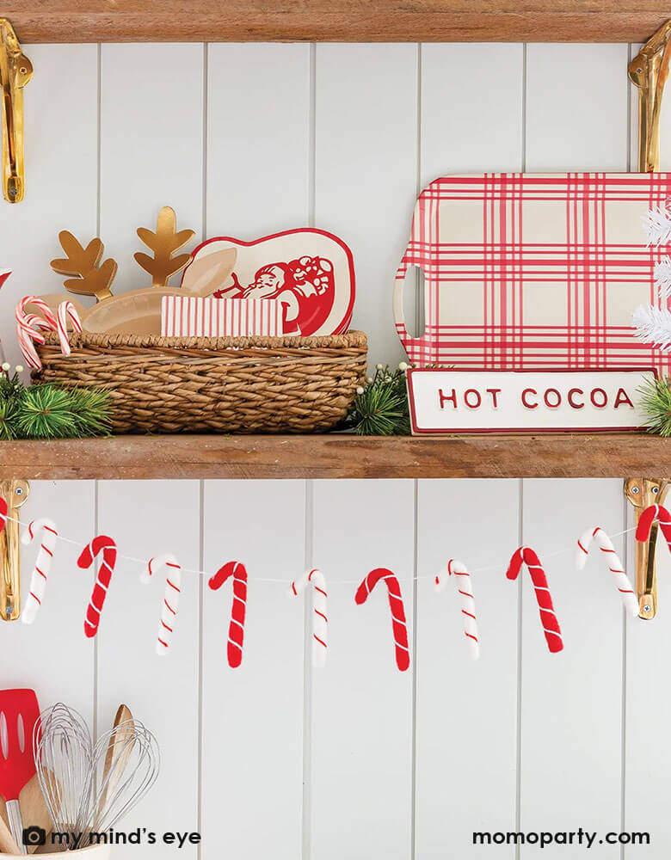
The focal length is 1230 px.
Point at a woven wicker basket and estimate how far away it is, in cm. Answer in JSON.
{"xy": [213, 380], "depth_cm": 109.4}
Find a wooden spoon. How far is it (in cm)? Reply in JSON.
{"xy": [116, 754], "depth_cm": 122.5}
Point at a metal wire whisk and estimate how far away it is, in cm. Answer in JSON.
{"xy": [92, 772], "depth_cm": 122.4}
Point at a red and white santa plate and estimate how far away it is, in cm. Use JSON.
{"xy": [284, 277], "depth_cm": 121.6}
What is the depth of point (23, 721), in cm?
121.6
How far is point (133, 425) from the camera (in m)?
1.11
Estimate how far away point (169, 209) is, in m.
1.22
